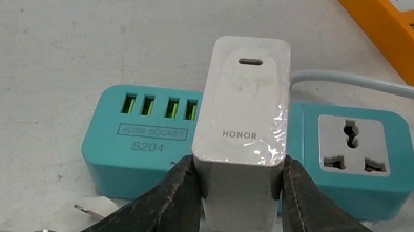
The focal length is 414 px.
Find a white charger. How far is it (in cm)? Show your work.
Location: (242, 133)
Edges: (194, 131), (286, 138)
Size in pixels = sqrt((286 - 194)^2 + (138 - 131)^2) = 92 px
Actual size: about 2.9 cm
Distance from the camera = focal length * actual size / size in pixels = 414 * 2.9 / 92 = 13.0 cm
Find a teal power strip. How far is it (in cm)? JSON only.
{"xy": [350, 144], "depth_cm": 20.8}
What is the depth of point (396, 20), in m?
0.29
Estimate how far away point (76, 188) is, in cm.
21.1
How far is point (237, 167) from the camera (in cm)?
12.3
